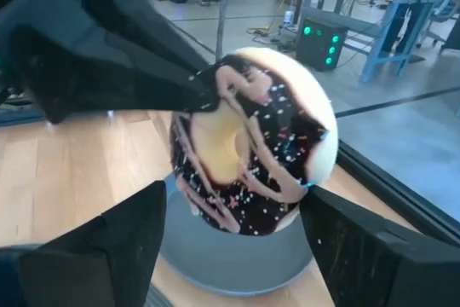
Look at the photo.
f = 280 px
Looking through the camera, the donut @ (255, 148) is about 0.10 m away.
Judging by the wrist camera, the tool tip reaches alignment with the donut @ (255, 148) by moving up.
